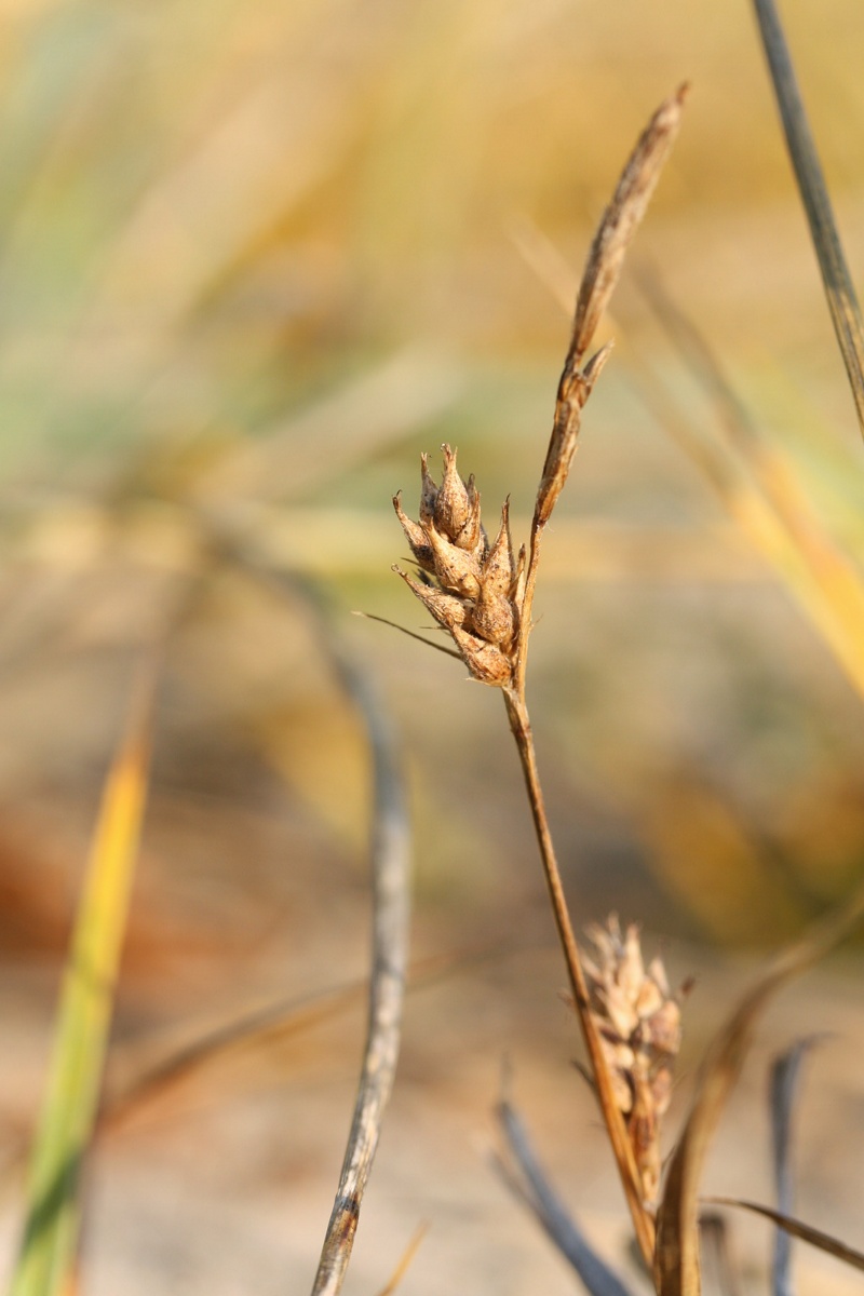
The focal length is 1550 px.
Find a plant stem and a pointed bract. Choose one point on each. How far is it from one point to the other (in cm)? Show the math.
Plant stem: at (577, 976), depth ~ 13.9 cm
Pointed bract: at (450, 499), depth ~ 12.3 cm
Difference in the image plane ~ 4.3 cm
Depth difference = 13.9 - 12.3 = 1.6 cm
Total distance = sqrt(difference in the image plane**2 + depth difference**2) = sqrt(4.3**2 + 1.6**2) = 4.6 cm
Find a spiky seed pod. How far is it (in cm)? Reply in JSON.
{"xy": [635, 1038], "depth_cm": 14.4}
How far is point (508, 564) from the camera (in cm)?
12.5
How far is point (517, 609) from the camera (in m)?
0.126
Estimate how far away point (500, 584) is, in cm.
12.5
